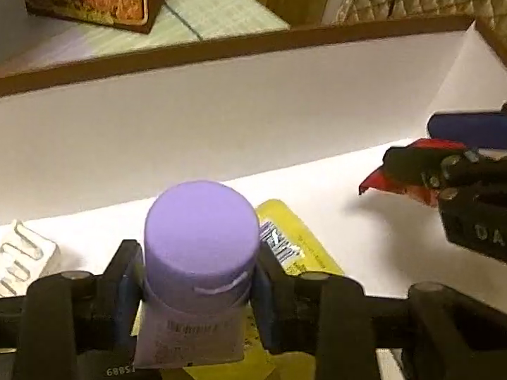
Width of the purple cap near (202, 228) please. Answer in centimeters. 2.6
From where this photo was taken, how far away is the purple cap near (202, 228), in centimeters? 12.1
